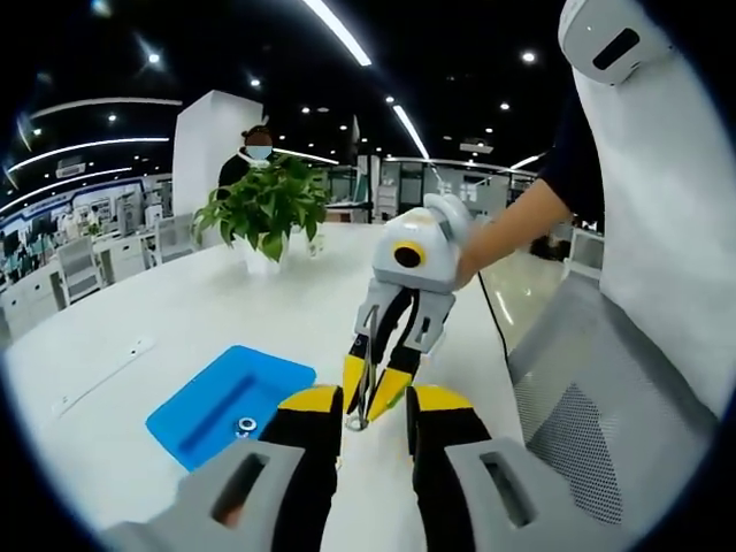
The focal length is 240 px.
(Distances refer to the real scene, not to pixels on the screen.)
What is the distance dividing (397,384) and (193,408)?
22.3cm

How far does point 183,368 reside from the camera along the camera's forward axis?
263mm

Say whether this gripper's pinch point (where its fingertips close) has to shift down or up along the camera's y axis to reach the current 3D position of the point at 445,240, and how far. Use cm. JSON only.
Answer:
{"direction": "up", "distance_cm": 8.8}

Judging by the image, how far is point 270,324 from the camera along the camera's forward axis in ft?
1.36

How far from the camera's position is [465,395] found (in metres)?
0.27

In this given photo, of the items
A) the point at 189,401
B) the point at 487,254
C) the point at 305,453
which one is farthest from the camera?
the point at 487,254

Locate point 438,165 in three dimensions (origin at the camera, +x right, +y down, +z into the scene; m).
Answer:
(1.518, -2.559, 5.020)

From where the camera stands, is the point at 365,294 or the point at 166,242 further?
the point at 166,242

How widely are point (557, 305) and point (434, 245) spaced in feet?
0.78

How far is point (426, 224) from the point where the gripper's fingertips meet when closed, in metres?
0.13

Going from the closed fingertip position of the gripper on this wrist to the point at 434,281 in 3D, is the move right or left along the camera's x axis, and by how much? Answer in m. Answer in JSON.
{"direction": "right", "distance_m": 0.049}

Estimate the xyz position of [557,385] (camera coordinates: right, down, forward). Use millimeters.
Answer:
(240, 143, 223)

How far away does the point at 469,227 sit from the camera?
19.8 centimetres

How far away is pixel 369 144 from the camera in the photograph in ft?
16.33

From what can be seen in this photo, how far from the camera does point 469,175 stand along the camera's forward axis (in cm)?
493.0

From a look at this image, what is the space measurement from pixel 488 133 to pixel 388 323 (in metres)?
5.53

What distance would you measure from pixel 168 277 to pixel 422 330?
2.790ft

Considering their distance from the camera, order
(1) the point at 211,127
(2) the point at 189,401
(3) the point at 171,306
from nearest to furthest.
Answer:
(2) the point at 189,401, (3) the point at 171,306, (1) the point at 211,127

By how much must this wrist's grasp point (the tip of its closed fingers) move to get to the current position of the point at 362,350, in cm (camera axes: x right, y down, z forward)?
(-1.2, 0.5, 8.5)

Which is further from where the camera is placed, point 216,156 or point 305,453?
point 216,156

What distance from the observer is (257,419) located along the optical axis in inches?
8.39

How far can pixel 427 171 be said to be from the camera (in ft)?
16.77

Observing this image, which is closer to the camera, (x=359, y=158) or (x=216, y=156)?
(x=359, y=158)

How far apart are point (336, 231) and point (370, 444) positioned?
134.3 cm

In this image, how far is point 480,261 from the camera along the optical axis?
0.875 feet

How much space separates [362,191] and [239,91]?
2698mm

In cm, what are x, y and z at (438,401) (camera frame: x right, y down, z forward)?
(2.7, 5.2, 8.8)
